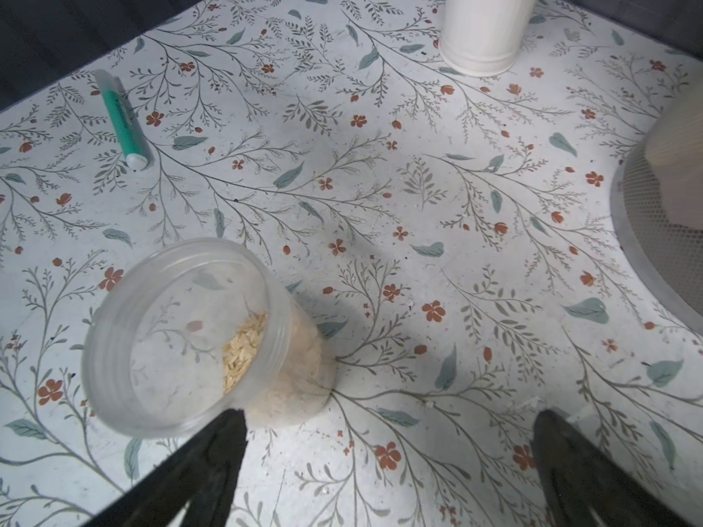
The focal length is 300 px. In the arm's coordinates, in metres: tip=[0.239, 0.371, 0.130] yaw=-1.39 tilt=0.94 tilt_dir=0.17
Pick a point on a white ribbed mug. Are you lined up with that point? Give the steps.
White ribbed mug: pixel (482, 31)
Going straight down, the gripper lands at: (390, 426)
Offset right in the picture ≈ 0.087 m
Offset up in the picture ≈ 0.322 m
Picture right, in the arm's axes = (cos(yaw), sin(yaw)) = (cos(-1.39), sin(-1.39)) = (0.180, -0.984)
Picture up, in the arm's axes = (-sin(yaw), cos(yaw)) = (0.984, 0.180)
Move = offset right × picture right + offset up × picture up = 0.087 × (0.180, -0.984) + 0.322 × (0.984, 0.180) = (0.333, -0.028) m
Goal = tip + move = (0.239, 0.371) + (0.333, -0.028) = (0.572, 0.343) m
Distance to move = √(0.333² + (-0.028)²) = 0.334 m
Lined up (within 0.02 m)? 0.334 ≥ 0.02, so no
